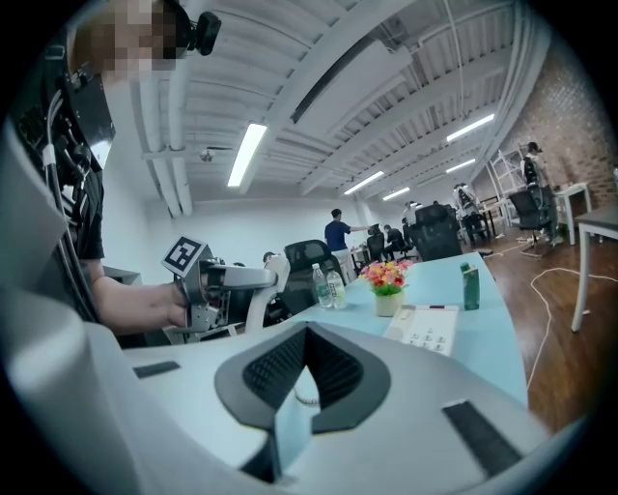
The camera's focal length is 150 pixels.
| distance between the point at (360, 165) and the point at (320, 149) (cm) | 156 |
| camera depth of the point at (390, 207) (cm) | 511 |
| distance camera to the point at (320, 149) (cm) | 265 |
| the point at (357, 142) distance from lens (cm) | 237 |
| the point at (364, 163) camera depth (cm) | 356 |
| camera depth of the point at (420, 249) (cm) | 119 |
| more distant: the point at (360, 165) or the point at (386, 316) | point at (360, 165) |
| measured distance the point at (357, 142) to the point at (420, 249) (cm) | 234 |
